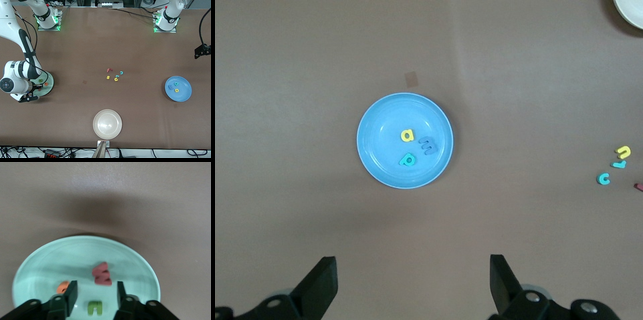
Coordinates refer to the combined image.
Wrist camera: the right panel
Q1. In the wrist camera image, what side-to-side and up-down translation aligns the tool tip with the yellow letter located at x=408, y=136? Use a full sentence.
A1. Pointing the fingers straight at the yellow letter located at x=408, y=136 calls for a shift of 3.9 centimeters left and 8.4 centimeters up.

Q2. Forward gap along the gripper's axis between gripper tips and the yellow letter located at x=408, y=136? Use a full sentence.
A2. Along where the gripper points, the separation between its tips and the yellow letter located at x=408, y=136 is 39.3 centimeters.

Q3. Teleop question: on the wrist feed, do I drive up or down to aim at the teal letter located at x=408, y=159? Use a full sentence.
A3. In this camera frame, the fingers aim at the teal letter located at x=408, y=159 once they move up.

Q4. What's the approach distance from the fingertips to the teal letter located at x=408, y=159? Use a full sentence.
A4. In the pointing direction, the distance still to close between the jaws and the teal letter located at x=408, y=159 is 39.4 centimeters.

Q5. Would you need to slide right to line up with the teal letter located at x=408, y=159? (yes/no)
A5. No

